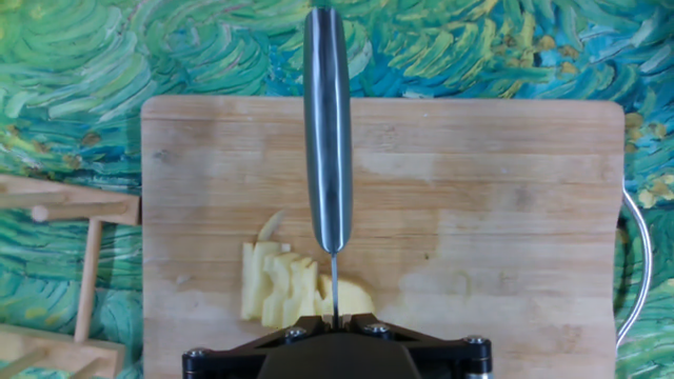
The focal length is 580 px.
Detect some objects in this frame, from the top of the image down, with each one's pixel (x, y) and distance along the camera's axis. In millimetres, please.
wooden cutting board: [494, 219], 330 mm
yellow potato slice: [273, 223], 340 mm
wooden rack: [22, 347], 359 mm

